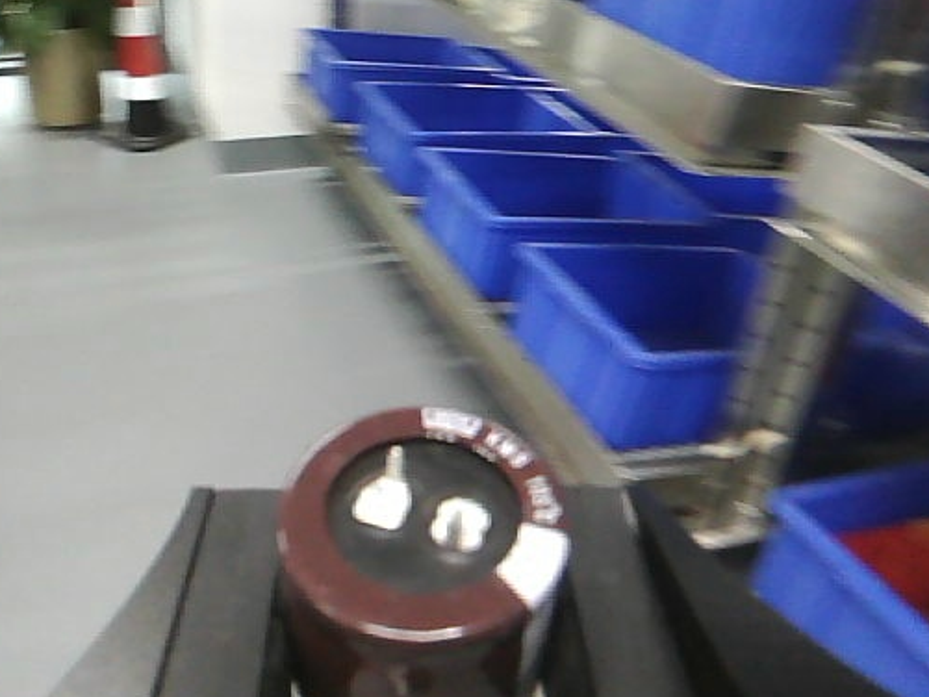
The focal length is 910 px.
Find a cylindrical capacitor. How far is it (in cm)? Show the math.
Pixel: (423, 540)
Endpoints: (284, 594), (553, 594)
Size in the image = 553 - 284 = 269 px
Actual size ~ 2.8 cm
Distance = focal length * actual size / size in the image = 910 * 2.8 / 269 = 9.5 cm
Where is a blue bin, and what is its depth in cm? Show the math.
Pixel: (345, 58)
Endpoints: (308, 76), (496, 76)
Size in the image = 496 - 308 = 188 px
Actual size ~ 48.7 cm
Distance = focal length * actual size / size in the image = 910 * 48.7 / 188 = 235.7 cm
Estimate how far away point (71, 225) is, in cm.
251.4
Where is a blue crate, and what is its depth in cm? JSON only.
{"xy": [596, 330], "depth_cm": 124.9}
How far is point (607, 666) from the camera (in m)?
0.092
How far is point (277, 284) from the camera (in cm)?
229.8
